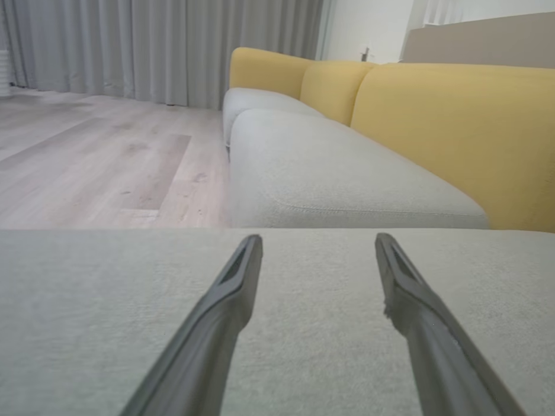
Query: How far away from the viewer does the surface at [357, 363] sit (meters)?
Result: 0.175 meters or so.
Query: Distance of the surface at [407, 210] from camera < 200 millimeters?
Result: no
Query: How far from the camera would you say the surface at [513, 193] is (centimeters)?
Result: Somewhere near 61.1 centimeters.
